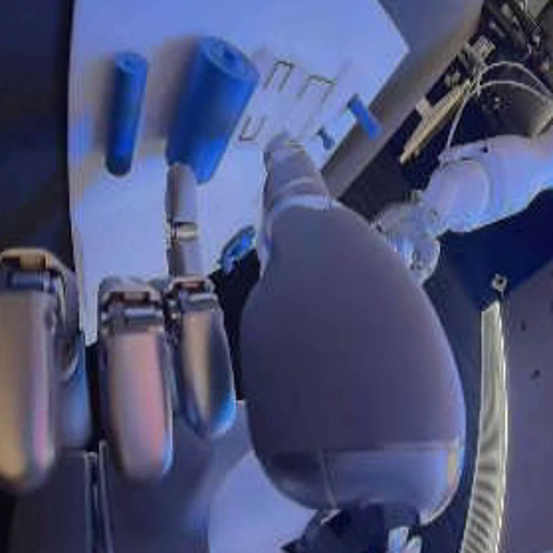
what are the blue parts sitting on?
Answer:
They're on a flat white surface.
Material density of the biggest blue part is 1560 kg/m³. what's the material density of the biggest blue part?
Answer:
1560 kg/m³
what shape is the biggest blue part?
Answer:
It's a cylinder.
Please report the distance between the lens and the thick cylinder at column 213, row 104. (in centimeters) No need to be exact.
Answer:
12 centimetres
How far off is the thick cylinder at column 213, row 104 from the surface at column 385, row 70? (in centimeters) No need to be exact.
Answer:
30 centimetres
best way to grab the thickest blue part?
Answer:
Grip it gently across its sides
